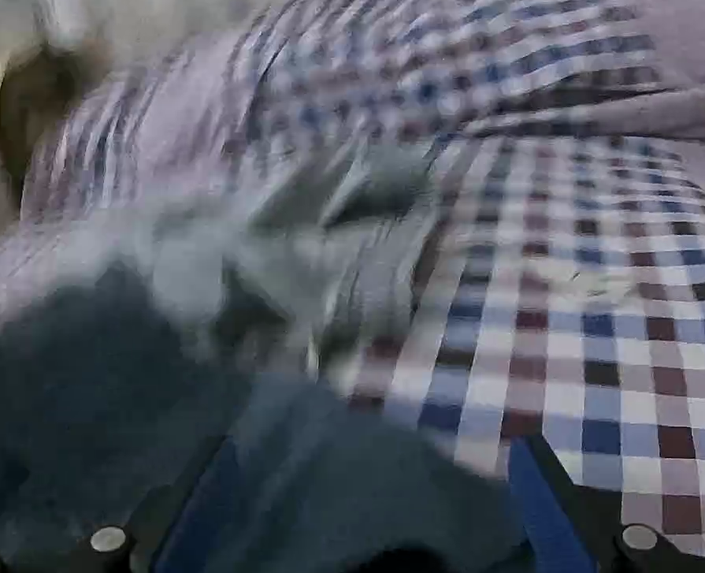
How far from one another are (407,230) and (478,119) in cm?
30.4

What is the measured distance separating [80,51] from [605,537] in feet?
5.990

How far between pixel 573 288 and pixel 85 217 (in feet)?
2.593

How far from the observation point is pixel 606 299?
34.5 cm

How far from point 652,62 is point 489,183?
320 mm

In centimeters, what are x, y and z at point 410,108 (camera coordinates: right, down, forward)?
(8.2, -25.8, 66.6)

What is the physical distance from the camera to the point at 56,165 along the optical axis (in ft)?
2.831

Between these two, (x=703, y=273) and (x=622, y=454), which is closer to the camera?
(x=622, y=454)

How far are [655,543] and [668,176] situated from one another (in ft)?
1.928

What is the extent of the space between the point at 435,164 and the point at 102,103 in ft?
2.341

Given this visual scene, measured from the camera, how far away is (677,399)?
0.843 ft

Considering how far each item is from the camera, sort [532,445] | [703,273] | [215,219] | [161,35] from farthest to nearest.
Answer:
[161,35], [215,219], [703,273], [532,445]

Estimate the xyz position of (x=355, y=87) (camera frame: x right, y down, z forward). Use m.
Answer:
(0.002, -0.297, 0.684)

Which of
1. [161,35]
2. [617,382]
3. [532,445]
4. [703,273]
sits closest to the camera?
[532,445]

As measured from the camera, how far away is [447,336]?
33.8 centimetres

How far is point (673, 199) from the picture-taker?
0.456 metres

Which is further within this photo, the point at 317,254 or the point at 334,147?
the point at 334,147

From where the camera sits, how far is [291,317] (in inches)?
12.95

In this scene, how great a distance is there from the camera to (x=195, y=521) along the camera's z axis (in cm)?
8.2

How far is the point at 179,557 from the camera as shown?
72 millimetres

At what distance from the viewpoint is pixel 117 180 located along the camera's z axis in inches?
33.59

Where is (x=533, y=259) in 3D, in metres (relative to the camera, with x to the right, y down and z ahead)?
(0.158, -0.025, 0.404)

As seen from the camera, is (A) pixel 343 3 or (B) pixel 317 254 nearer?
(B) pixel 317 254
